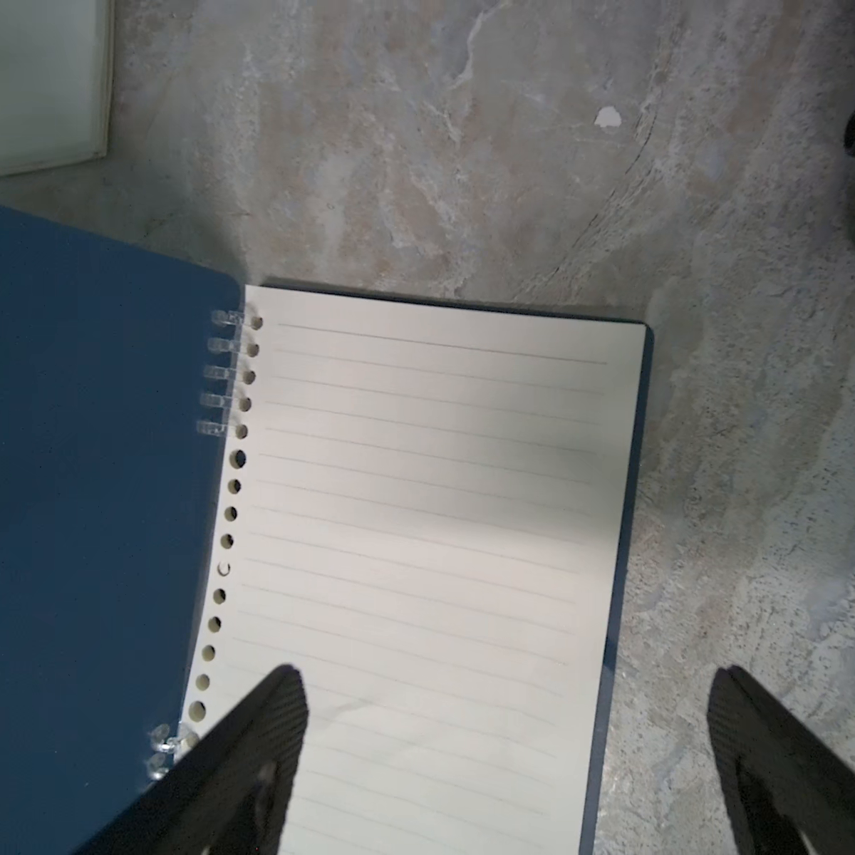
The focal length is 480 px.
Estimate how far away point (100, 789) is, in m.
0.156
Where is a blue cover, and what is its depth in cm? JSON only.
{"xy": [15, 467], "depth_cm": 11.8}
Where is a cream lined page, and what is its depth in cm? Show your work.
Position in the image: (428, 503)
Endpoints: (212, 557), (609, 607)
Size in the image = √((609 - 212)² + (607 - 557)²) = 400 px
Actual size ≈ 15.1 cm
Distance = focal length × actual size / size in the image = 480 × 15.1 / 400 = 18.1 cm
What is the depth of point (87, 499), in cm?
13.8
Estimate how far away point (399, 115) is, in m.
0.183
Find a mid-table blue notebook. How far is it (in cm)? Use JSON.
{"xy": [72, 568], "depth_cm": 13.6}
